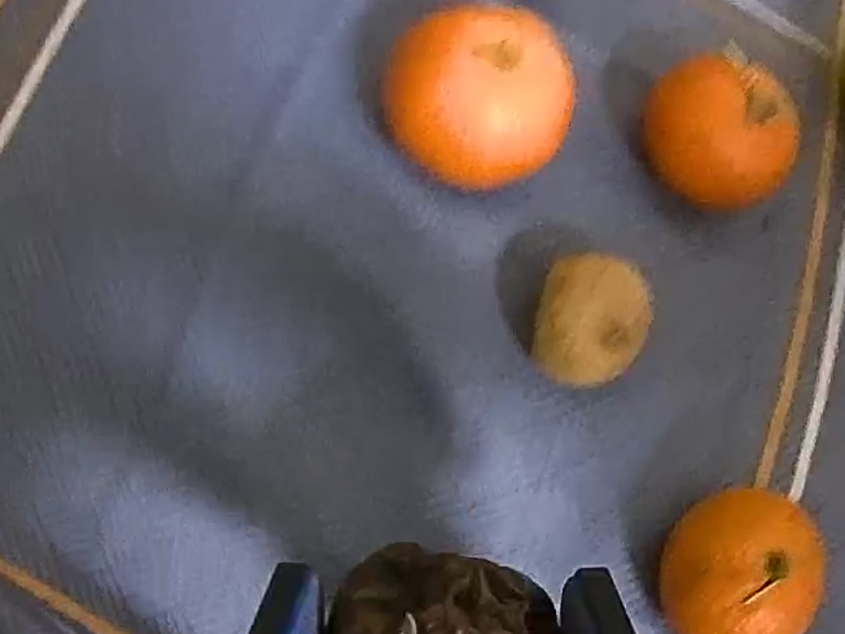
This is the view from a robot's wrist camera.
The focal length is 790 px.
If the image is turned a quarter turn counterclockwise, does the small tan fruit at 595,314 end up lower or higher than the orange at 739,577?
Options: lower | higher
lower
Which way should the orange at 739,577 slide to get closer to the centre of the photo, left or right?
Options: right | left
left
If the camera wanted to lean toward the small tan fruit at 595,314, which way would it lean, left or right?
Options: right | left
right
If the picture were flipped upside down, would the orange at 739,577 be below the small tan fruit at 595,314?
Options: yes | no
no
